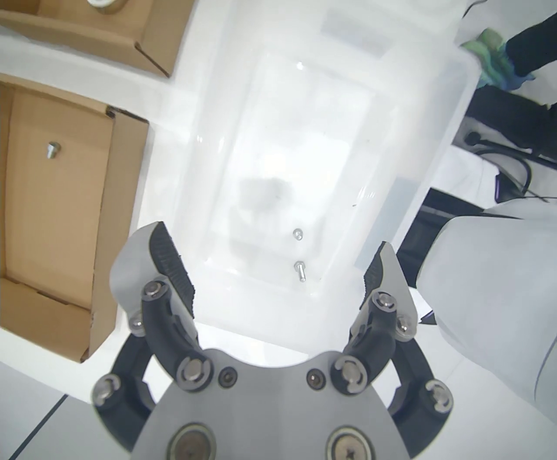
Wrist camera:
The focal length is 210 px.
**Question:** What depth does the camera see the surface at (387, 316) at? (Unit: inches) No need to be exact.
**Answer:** about 3 inches

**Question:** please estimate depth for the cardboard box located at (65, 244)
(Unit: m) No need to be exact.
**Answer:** about 0.28 meters

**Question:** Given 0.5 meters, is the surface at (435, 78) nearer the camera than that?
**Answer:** yes

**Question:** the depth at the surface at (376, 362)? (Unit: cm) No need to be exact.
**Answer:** about 6 centimeters

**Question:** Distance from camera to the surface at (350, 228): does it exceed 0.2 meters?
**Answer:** yes

